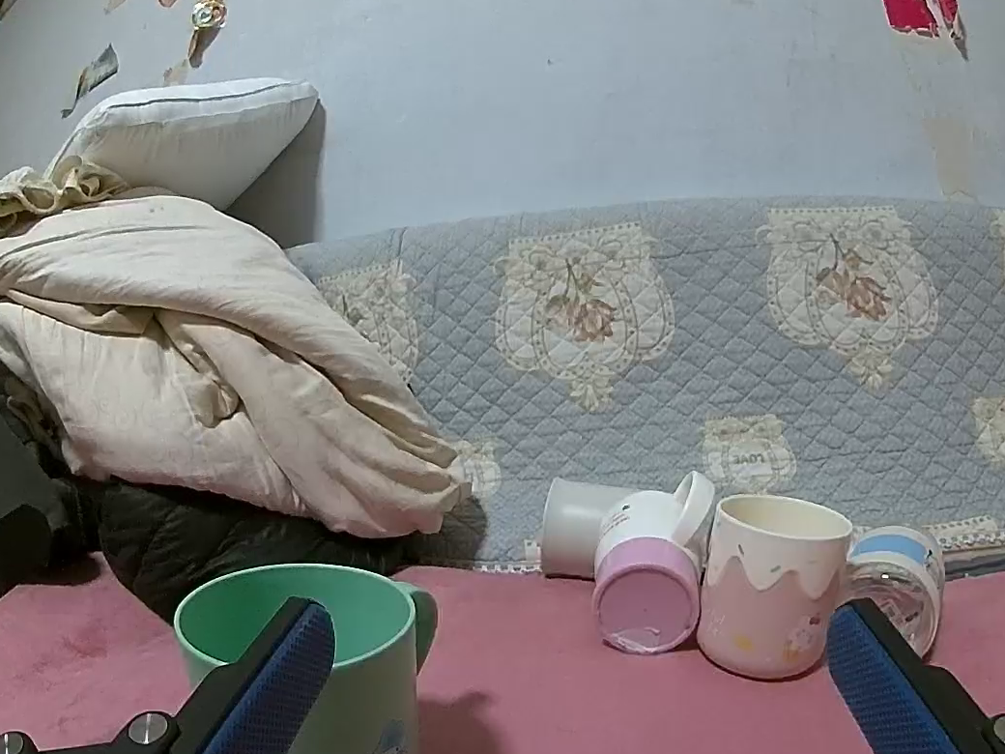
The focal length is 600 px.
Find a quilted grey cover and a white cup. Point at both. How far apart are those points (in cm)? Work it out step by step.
Quilted grey cover: at (824, 359), depth ≈ 56.6 cm
White cup: at (573, 528), depth ≈ 44.5 cm
Gap across the image ≈ 29.1 cm
Depth gap = 56.6 - 44.5 = 12.1 cm
Distance = sqrt(gap across the image^2 + depth gap^2) = sqrt(29.1^2 + 12.1^2) = 31.5 cm
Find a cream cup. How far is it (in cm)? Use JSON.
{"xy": [771, 591], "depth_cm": 29.9}
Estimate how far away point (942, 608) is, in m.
0.360
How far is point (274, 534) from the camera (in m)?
0.397
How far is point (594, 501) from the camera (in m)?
0.451
